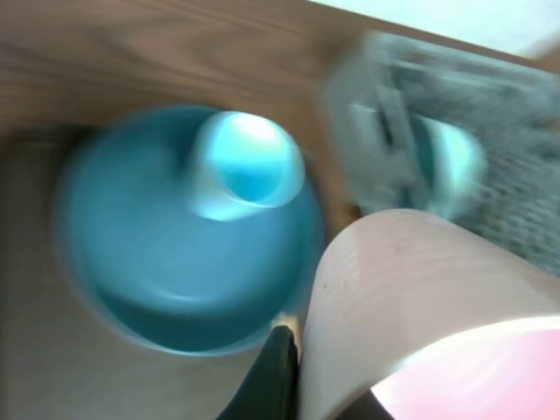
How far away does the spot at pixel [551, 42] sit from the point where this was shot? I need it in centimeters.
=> 77
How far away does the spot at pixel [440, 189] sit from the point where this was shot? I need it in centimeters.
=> 36
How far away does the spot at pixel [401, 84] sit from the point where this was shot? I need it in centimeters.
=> 52
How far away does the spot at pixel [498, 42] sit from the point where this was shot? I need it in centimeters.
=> 74
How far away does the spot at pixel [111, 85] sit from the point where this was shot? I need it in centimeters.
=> 35
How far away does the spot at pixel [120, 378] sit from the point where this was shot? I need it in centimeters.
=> 29
